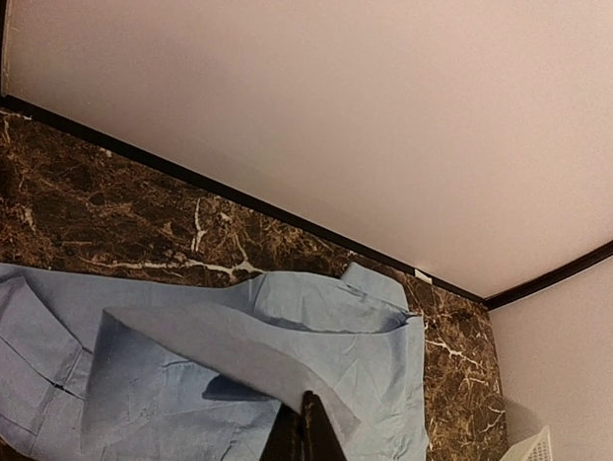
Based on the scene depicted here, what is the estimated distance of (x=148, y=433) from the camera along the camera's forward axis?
0.242m

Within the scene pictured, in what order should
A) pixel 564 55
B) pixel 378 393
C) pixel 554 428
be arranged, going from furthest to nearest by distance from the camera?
pixel 554 428, pixel 378 393, pixel 564 55

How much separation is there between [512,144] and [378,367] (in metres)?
0.363

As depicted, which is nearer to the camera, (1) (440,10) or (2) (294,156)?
(1) (440,10)

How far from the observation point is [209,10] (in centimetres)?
25.4

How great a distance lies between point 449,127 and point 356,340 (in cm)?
30.0

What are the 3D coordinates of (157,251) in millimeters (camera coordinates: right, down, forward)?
(-157, 22, 333)

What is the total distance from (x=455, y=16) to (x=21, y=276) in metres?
0.472

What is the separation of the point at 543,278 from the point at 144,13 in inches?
40.72

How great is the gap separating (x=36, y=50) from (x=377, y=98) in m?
0.388

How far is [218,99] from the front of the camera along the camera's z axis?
13.39 inches

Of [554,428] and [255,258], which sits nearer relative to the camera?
[255,258]

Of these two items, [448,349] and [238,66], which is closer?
[238,66]

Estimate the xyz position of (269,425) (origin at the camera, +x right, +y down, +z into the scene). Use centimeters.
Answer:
(-3.8, 20.7, 31.7)

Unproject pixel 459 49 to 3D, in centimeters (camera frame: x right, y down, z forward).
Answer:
(15.9, -18.5, 29.0)

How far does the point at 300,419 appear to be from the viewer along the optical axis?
84 millimetres

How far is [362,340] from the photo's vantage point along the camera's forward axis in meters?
0.443

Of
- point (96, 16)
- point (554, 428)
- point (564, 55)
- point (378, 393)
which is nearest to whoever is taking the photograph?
point (96, 16)

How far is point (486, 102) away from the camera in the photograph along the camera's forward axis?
34.5cm

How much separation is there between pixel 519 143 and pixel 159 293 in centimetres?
49.0

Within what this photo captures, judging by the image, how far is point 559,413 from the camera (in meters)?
0.615

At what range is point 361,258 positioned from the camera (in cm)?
55.1

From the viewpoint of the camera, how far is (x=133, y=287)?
0.977ft
